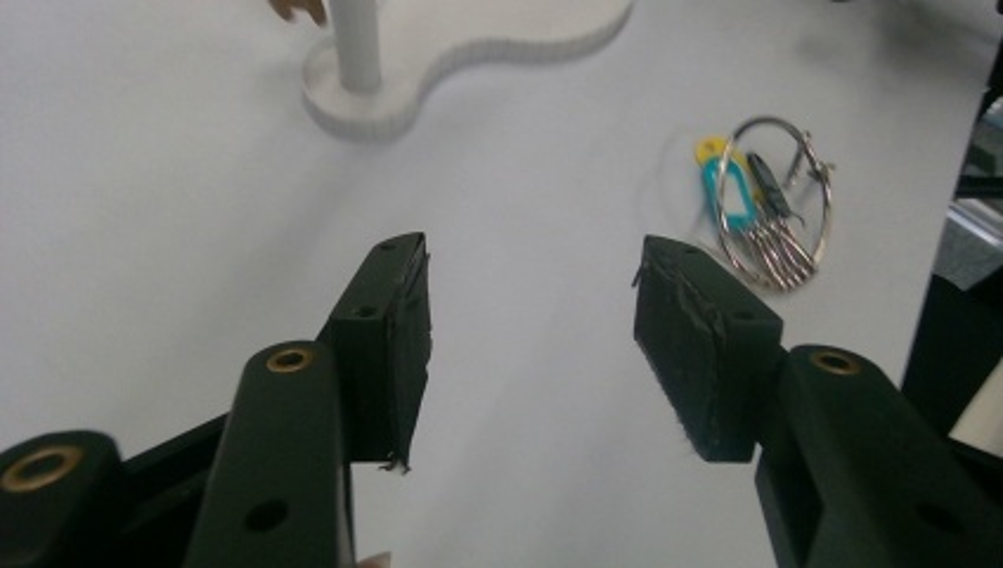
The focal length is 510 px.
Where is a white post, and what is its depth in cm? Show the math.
Position in the image: (353, 65)
Endpoints: (336, 47), (376, 46)
Apparent size = sqrt((376 - 336)^2 + (47 - 46)^2) = 40 px
Real size: about 1.8 cm
Depth = focal length * real size / apparent size = 510 * 1.8 / 40 = 22.9 cm
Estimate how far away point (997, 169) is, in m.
1.275
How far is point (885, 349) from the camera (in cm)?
27.0
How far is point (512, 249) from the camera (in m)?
0.249
